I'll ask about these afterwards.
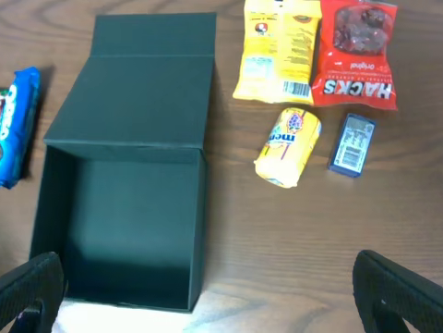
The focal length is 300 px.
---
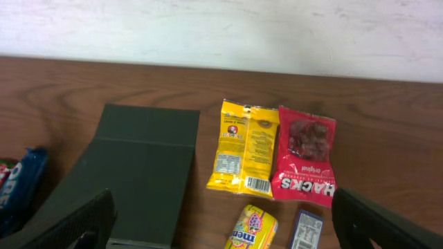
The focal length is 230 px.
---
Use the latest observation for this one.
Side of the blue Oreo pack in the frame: left.
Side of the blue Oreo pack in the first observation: left.
